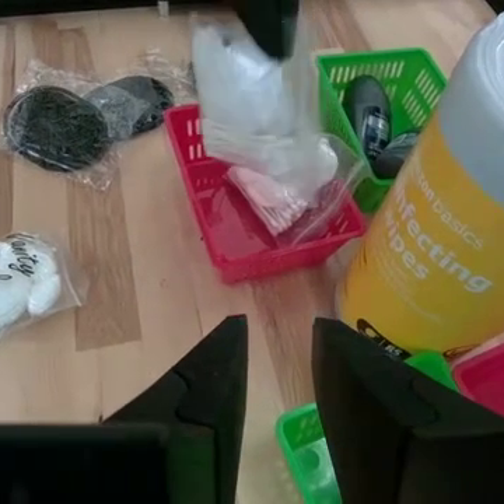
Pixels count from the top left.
how far left-right is the red basket located at (219, 210) relative to the hand
A. 2.6 cm to the left
B. 2.6 cm to the right
A
Do we move right or left to line up with the green basket located at (402, 69)?
A. left
B. right
B
In the wrist image, what vertical offset does the green basket located at (402, 69) have from the end effector's pointing axis?
A. 6.9 cm up
B. 6.9 cm down
A
